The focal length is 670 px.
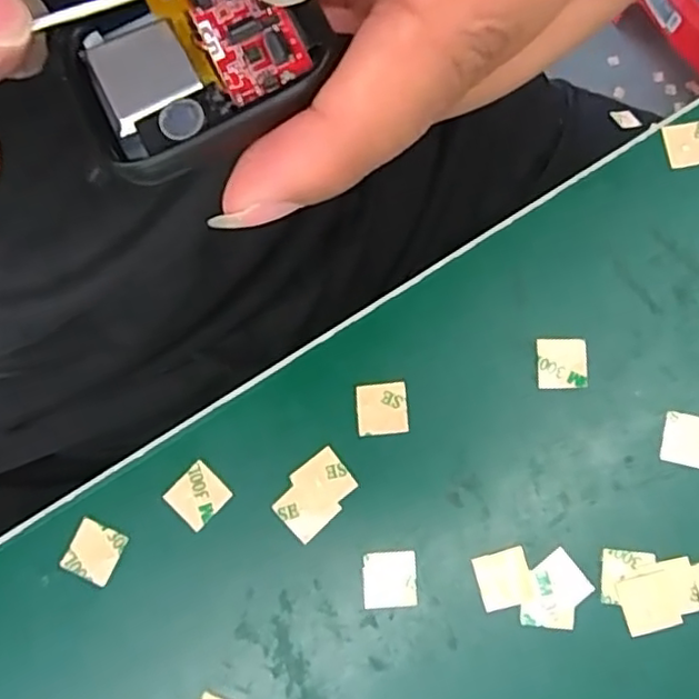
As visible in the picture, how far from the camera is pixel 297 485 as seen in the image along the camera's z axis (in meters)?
0.207

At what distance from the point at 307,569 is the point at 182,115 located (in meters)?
0.137

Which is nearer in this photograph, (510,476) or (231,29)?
(231,29)

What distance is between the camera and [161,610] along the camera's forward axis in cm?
20.6

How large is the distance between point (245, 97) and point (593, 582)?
15.9 cm

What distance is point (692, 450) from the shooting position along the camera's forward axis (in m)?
0.194

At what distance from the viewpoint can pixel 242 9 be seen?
11.6 centimetres

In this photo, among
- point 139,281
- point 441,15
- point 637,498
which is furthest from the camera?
point 139,281

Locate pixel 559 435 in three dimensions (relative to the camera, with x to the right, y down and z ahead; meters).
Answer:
(0.064, 0.026, 0.199)

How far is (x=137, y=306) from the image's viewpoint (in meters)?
0.224

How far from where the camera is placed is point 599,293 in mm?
206

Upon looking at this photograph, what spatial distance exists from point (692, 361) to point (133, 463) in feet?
0.575

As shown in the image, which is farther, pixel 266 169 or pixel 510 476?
pixel 510 476

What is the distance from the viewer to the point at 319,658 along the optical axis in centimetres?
19.7

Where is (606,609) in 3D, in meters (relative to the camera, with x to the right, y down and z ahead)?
(0.074, 0.075, 0.187)

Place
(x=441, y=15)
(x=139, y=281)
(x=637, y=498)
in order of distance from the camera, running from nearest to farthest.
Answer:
(x=441, y=15), (x=637, y=498), (x=139, y=281)

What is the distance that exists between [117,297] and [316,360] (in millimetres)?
64

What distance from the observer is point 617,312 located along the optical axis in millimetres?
205

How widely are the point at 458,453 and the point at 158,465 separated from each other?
0.301 ft

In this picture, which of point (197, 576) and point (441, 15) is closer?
point (441, 15)

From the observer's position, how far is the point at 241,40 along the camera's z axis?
11.5 centimetres

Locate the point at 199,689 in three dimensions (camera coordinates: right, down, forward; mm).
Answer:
(-42, 97, 200)

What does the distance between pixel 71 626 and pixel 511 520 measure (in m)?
0.134
